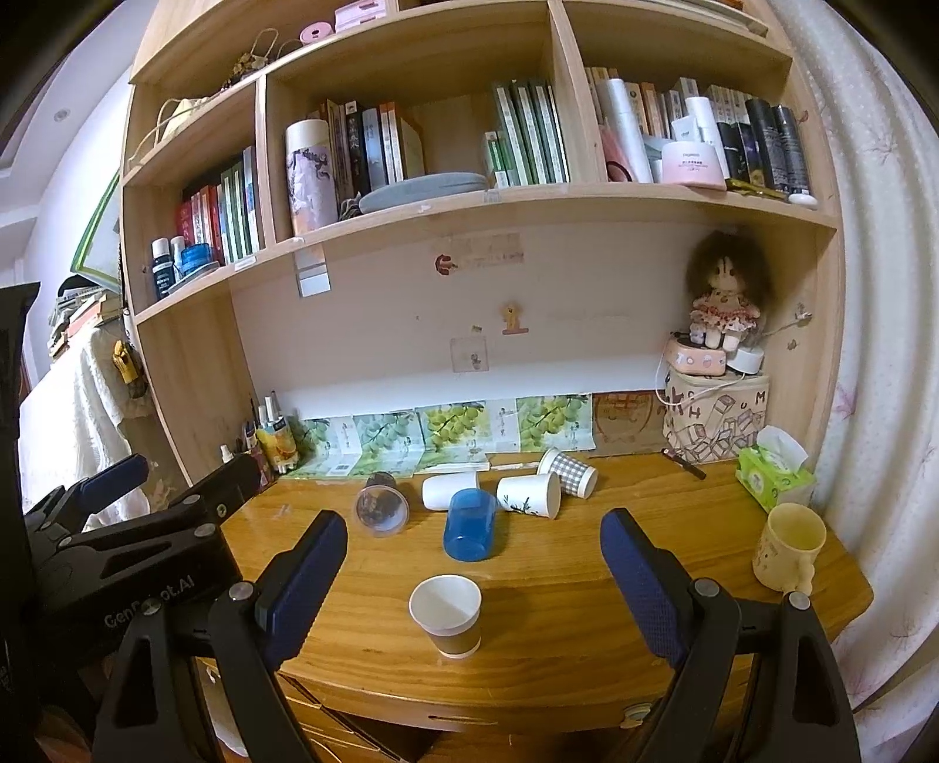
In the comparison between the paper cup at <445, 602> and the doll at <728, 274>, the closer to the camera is the paper cup.
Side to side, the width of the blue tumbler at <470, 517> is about six centimetres.
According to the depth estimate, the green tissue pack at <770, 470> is forty-one centimetres from the camera.
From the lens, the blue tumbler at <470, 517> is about forty-eight centimetres away.
